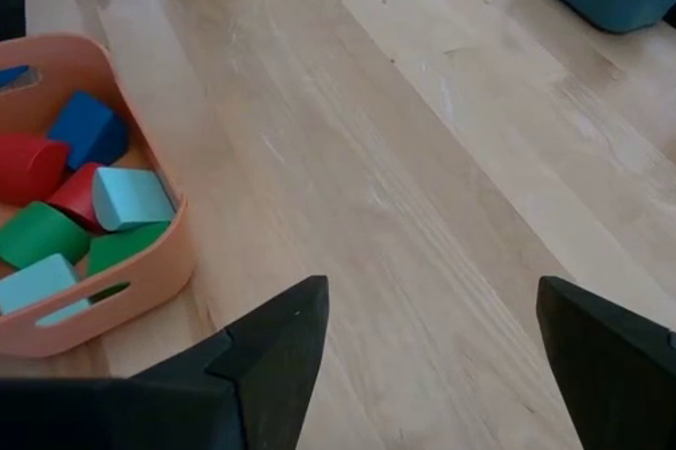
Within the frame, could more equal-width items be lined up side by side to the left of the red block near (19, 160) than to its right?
No.
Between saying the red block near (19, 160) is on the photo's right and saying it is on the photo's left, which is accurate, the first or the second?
The second.
